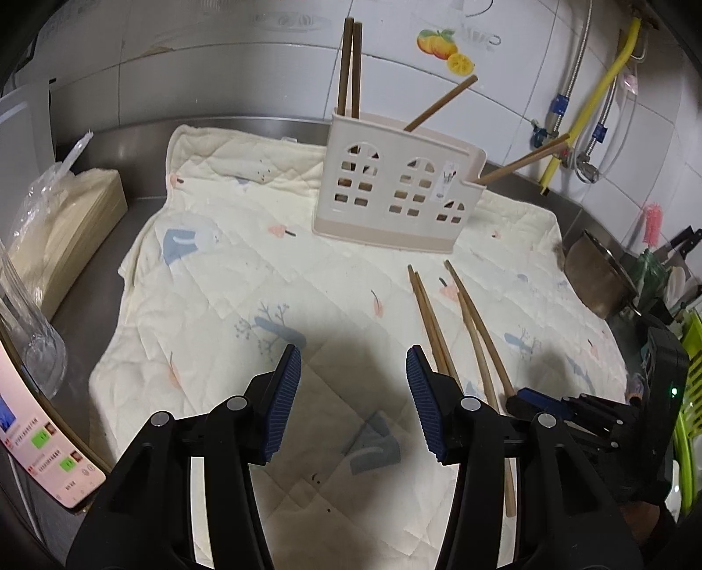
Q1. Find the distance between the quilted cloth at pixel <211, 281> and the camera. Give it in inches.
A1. I'd say 9.0 in.

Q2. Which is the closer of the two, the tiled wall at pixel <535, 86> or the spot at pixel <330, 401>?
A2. The spot at pixel <330, 401>, by the look of it.

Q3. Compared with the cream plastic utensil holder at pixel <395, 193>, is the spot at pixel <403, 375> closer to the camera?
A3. yes

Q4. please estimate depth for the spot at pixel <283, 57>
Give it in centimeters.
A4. Its depth is about 24.9 cm.

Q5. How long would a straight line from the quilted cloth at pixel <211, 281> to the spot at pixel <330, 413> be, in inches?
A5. Around 6.2 in, point to point.

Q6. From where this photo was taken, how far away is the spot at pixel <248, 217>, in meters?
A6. About 0.300 m.

